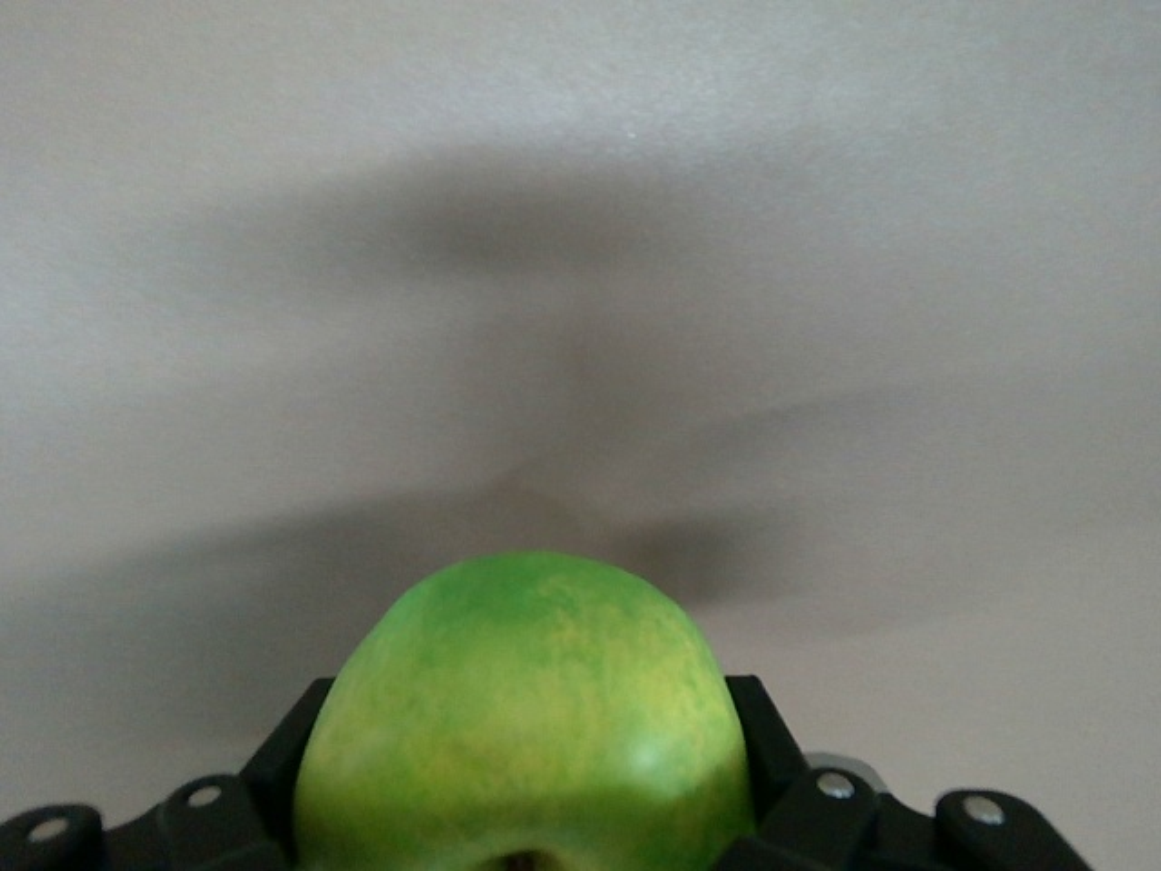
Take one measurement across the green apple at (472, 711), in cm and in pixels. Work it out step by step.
Actual size ~ 7.1 cm
Edges: (321, 711), (735, 711)
Size in the image = 735 - 321 = 414 px
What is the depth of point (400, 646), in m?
0.116
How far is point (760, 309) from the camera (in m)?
0.184
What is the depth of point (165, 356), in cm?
19.3
